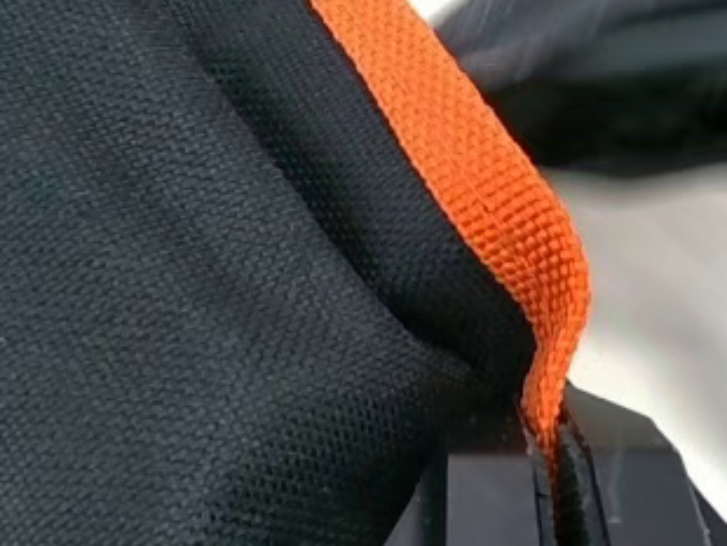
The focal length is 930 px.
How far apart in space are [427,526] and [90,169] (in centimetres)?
5.6

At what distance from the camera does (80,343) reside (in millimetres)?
92

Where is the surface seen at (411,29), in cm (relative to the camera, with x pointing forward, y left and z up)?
(10.4, -0.5, 2.7)

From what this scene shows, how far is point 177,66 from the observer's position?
10.9cm

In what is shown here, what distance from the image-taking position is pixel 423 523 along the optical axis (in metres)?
0.068

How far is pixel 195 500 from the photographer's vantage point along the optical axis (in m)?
0.081

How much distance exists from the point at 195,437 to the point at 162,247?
2.2 centimetres

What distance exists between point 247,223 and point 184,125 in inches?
0.59

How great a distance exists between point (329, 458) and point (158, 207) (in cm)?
3.3

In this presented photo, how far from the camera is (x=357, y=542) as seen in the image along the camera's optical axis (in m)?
0.083

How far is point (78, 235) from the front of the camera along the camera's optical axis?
0.098m

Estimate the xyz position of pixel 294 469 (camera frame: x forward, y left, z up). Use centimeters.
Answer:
(8.3, 0.6, -1.8)

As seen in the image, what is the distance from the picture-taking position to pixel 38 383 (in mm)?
91

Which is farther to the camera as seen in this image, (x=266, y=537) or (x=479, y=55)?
(x=479, y=55)

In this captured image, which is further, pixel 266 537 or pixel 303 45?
pixel 303 45

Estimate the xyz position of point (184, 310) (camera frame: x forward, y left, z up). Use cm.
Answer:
(9.2, 1.7, -0.4)

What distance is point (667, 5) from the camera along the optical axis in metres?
0.103

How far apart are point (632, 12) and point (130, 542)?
76 millimetres

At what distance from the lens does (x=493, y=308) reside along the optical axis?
9.5cm
